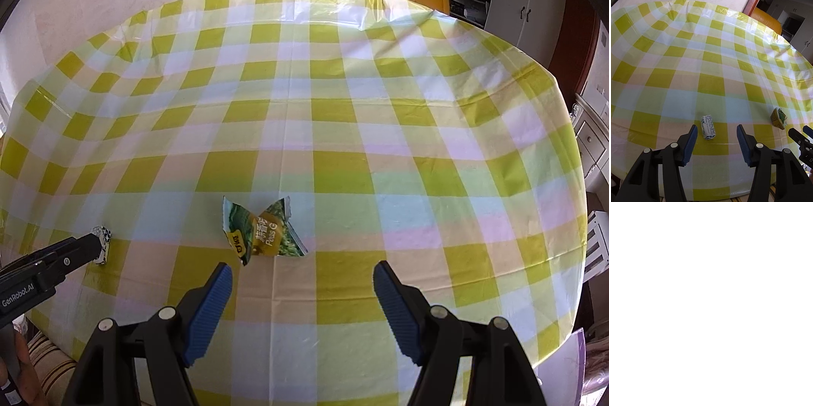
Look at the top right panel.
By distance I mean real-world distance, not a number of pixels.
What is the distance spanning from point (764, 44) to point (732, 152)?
1.704ft

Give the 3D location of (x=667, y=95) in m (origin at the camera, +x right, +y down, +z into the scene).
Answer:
(-0.082, -0.011, 0.165)

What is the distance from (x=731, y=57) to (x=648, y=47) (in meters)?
0.271

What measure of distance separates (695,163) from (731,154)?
59mm

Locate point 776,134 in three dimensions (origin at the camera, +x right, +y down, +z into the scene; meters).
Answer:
(0.148, 0.076, 0.176)

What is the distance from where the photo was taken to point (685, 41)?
274 mm

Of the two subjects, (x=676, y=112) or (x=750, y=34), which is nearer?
(x=676, y=112)

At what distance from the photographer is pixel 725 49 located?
1.009ft

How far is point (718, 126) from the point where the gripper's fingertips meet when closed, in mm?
28

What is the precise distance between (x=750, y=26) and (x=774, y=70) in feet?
0.861

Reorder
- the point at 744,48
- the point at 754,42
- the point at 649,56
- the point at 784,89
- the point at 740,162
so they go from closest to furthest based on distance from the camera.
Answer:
the point at 740,162 → the point at 649,56 → the point at 784,89 → the point at 744,48 → the point at 754,42

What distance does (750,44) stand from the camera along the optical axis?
0.363 metres

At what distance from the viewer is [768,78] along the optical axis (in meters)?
0.292

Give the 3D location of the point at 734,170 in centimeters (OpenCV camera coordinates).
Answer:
(3.4, 11.2, 12.1)

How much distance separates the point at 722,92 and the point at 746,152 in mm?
142

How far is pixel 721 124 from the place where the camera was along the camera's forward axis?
160 millimetres

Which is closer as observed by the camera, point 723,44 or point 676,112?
point 676,112

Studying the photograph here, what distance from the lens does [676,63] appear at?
21.6cm

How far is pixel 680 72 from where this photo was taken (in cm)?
20.2

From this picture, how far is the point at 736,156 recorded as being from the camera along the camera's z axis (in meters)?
0.136

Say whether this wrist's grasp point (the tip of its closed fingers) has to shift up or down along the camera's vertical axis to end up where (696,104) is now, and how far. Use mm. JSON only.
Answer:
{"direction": "up", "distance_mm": 32}

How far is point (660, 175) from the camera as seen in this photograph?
0.091 metres

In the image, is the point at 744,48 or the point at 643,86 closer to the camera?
the point at 643,86

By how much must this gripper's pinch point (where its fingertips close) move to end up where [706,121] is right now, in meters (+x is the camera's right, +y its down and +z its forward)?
(-0.016, -0.008, 0.007)

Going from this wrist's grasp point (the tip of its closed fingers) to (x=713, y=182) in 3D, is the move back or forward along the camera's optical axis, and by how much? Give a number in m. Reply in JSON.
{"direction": "back", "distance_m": 0.025}

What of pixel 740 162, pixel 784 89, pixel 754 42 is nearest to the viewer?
pixel 740 162

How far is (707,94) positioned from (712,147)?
0.326 feet
